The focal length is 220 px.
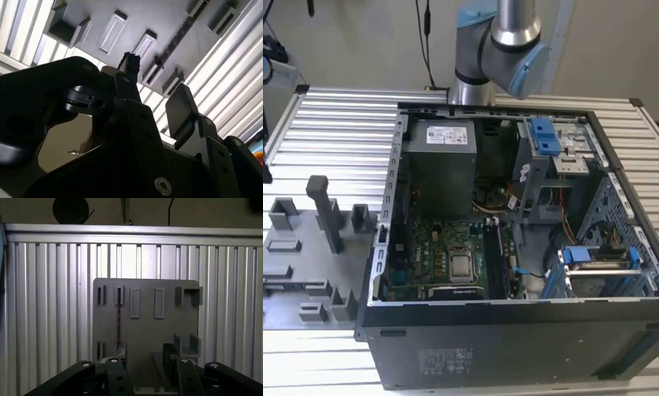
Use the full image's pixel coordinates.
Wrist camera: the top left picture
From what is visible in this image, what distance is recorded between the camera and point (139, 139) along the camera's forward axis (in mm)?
76

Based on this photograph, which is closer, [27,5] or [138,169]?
[138,169]

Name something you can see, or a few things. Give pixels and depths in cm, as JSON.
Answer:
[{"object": "ram", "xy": [179, 41], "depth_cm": 27.2}]

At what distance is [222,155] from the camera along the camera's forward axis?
0.09 m

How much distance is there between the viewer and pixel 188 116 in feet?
0.40

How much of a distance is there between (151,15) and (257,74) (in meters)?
0.18

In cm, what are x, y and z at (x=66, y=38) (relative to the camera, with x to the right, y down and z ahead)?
(-8.1, -7.6, 28.0)

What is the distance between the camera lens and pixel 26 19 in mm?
307

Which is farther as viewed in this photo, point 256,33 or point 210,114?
point 210,114

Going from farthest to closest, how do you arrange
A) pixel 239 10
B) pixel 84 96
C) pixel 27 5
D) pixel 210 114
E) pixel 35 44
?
pixel 210 114, pixel 35 44, pixel 27 5, pixel 239 10, pixel 84 96

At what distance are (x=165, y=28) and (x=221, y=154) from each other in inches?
9.01

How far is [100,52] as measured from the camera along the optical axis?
31.2cm

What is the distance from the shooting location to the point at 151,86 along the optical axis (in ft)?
1.10

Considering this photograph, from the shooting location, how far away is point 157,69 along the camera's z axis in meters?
0.30

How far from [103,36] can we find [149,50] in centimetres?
6.4

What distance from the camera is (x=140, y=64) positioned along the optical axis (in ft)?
1.03

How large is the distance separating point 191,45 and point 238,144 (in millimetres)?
214

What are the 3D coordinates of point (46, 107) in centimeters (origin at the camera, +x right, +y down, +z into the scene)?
(-3.1, 0.3, 8.3)
